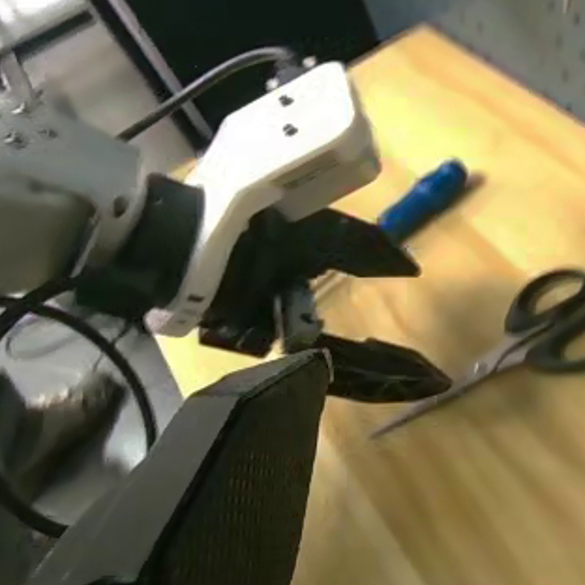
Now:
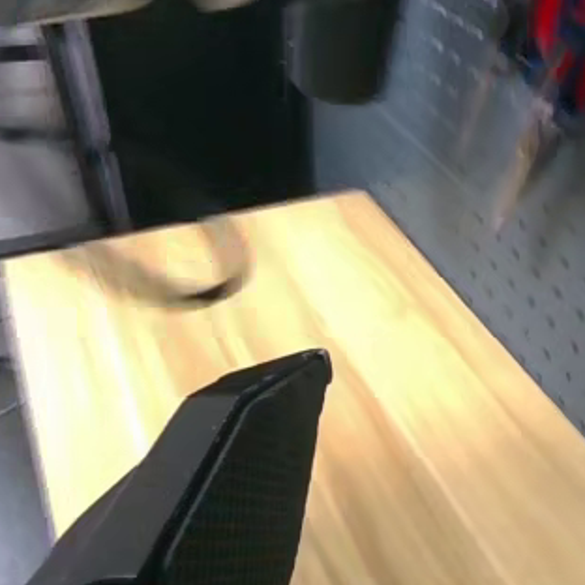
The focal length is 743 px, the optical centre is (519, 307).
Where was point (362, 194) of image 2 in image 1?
[425, 29]
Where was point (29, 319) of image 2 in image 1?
hidden
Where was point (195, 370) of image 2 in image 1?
hidden
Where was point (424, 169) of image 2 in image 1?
out of view
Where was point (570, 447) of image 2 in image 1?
out of view
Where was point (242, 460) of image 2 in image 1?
on the gripper
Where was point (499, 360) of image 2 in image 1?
out of view
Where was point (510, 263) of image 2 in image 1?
out of view
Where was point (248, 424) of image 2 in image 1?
on the gripper
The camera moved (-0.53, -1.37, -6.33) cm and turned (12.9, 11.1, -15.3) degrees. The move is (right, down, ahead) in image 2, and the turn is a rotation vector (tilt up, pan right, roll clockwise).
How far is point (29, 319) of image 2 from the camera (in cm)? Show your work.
Match in image 1: hidden, so can't triangulate
Depth by eye ≈ 49.1 cm
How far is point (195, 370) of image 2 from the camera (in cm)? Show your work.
Match in image 1: hidden, so can't triangulate
Depth by eye ≈ 47.1 cm
